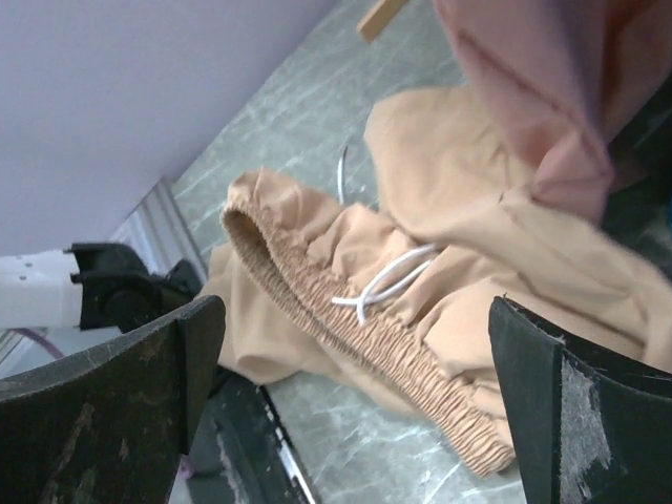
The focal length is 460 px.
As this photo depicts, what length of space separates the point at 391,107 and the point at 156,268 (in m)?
0.409

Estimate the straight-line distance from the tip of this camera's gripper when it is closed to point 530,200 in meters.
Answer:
0.188

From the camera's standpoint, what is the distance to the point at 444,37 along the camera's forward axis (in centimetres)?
52.3

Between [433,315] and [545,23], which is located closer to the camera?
[545,23]

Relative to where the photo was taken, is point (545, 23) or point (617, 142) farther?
point (617, 142)

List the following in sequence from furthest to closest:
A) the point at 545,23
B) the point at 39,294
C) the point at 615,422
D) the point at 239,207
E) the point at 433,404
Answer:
the point at 39,294, the point at 239,207, the point at 433,404, the point at 545,23, the point at 615,422

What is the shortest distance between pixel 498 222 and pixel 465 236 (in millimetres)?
32

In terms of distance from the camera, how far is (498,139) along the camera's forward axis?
0.394m

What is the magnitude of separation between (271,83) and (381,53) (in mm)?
196

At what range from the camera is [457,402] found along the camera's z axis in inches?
12.13

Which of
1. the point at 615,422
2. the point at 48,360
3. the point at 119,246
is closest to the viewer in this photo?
the point at 615,422

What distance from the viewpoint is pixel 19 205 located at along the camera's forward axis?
67.8 centimetres

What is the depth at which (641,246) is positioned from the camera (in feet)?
1.041

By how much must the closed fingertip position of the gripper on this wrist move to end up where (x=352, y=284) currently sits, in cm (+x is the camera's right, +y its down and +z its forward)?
(0.7, 0.8, 21.9)

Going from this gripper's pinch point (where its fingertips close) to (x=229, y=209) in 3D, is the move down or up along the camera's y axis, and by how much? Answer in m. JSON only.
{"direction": "up", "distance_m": 0.050}

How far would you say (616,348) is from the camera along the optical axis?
260mm

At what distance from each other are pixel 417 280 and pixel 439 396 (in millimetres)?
84

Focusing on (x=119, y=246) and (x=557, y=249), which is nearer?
(x=557, y=249)

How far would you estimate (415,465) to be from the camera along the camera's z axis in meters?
0.352

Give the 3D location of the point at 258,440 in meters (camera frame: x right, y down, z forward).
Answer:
(-0.073, 0.182, 0.446)

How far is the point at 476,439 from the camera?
0.297 metres

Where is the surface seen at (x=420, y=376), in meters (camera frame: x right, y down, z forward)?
(0.062, 0.090, 0.326)

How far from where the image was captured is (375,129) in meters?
0.455

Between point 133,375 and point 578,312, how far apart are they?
0.284 meters

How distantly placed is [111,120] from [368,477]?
0.585 metres

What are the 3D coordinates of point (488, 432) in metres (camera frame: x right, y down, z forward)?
(0.101, 0.119, 0.293)

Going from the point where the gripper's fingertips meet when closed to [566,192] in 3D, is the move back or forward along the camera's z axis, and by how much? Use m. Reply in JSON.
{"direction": "forward", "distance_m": 0.121}
